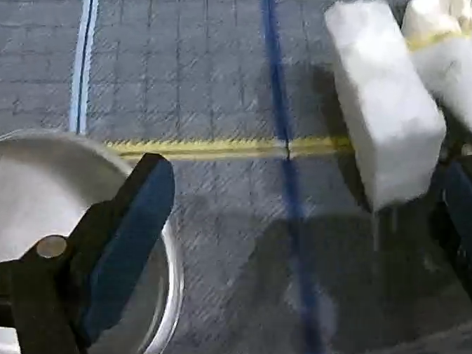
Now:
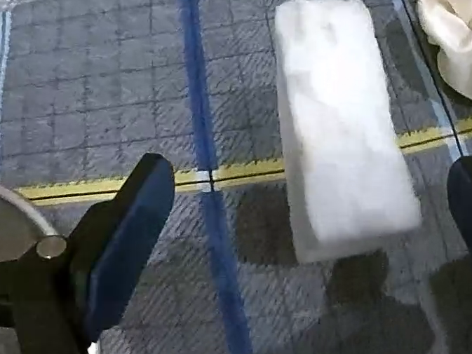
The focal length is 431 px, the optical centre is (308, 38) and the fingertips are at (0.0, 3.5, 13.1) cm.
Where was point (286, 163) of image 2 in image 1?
[351, 139]
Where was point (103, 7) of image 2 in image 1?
out of view
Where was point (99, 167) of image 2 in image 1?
[192, 130]
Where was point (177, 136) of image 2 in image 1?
[261, 111]
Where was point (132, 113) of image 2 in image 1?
[221, 88]
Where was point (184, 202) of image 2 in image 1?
[265, 165]
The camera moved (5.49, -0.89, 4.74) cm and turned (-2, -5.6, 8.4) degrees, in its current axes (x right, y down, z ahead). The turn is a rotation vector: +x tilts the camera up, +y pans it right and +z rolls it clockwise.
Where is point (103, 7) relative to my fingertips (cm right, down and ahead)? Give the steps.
In image 1: out of view, so can't triangulate
Estimated depth ≈ 19.5 cm
Right of the camera ≈ -10.1 cm
Down from the camera ≈ -1.5 cm
From the fingertips = (right, down, depth) - fingertips = (-10.1, -1.5, 19.5) - (0.0, 3.5, 13.1) = (-10.1, -5.0, 6.4) cm
Between the fingers? no
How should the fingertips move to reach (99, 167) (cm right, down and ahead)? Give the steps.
In image 1: (192, 130)
Lens distortion: too large to triangulate
Estimated depth ≈ 15.5 cm
Right of the camera ≈ -8.5 cm
Down from the camera ≈ 5.3 cm
From the fingertips = (right, down, depth) - fingertips = (-8.5, 5.3, 15.5) - (0.0, 3.5, 13.1) = (-8.5, 1.8, 2.4) cm
Between the fingers? no
